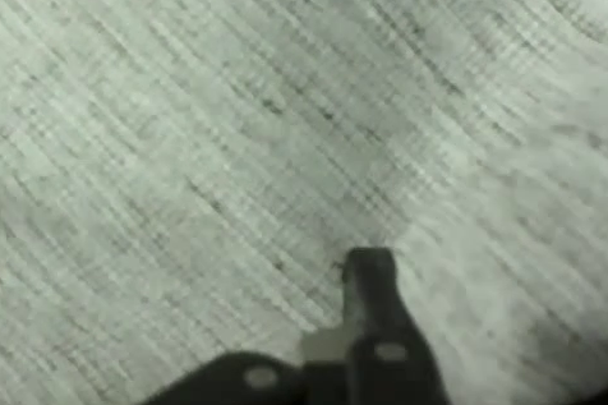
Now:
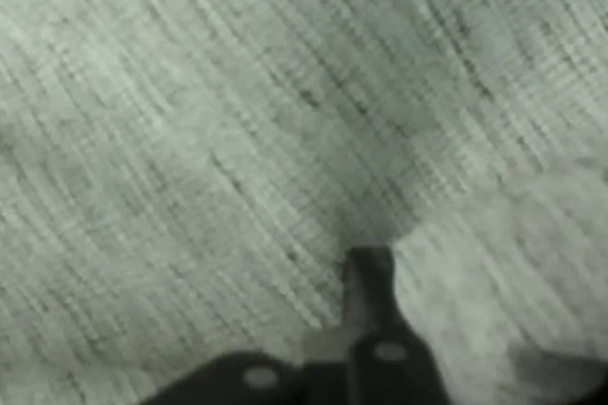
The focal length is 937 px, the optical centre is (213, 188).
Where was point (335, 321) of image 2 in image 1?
moved
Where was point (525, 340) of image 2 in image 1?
moved
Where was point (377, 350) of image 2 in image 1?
on the gripper
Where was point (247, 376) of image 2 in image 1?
on the gripper
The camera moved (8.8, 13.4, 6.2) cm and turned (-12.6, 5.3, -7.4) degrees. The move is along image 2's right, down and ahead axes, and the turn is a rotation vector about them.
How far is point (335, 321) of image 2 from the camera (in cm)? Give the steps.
Match in image 1: it moved, so can't triangulate
Depth by eye: about 17.3 cm
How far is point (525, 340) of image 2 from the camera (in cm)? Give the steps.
Match in image 1: it moved, so can't triangulate
Depth by eye: about 11.7 cm
